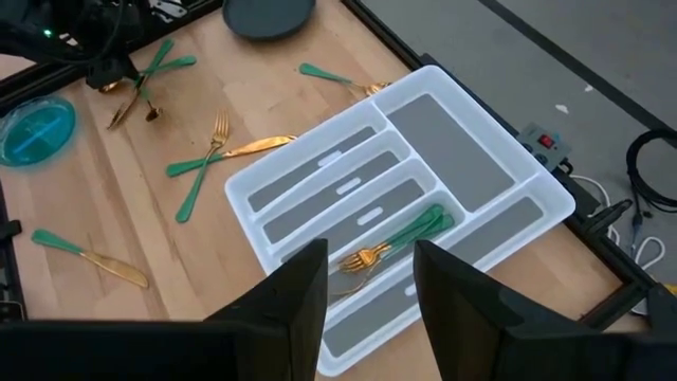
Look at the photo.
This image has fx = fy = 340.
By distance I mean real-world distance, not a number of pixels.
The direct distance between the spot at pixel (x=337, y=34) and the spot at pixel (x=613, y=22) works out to 179.9 centimetres.
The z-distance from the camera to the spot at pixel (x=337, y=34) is 66.9 centimetres.
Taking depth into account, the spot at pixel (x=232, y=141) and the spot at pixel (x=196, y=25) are 32.0 centimetres apart.
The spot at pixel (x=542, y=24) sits 174.1 centimetres from the camera.
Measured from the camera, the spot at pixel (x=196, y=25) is 72.2 centimetres away.
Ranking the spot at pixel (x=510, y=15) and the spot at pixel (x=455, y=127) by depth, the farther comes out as the spot at pixel (x=510, y=15).
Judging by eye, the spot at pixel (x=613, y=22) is 169.8 centimetres from the camera.
